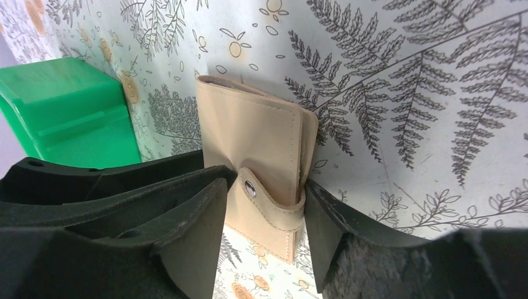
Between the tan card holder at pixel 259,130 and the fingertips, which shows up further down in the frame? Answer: the fingertips
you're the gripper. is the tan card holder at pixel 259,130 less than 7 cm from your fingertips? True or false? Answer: true
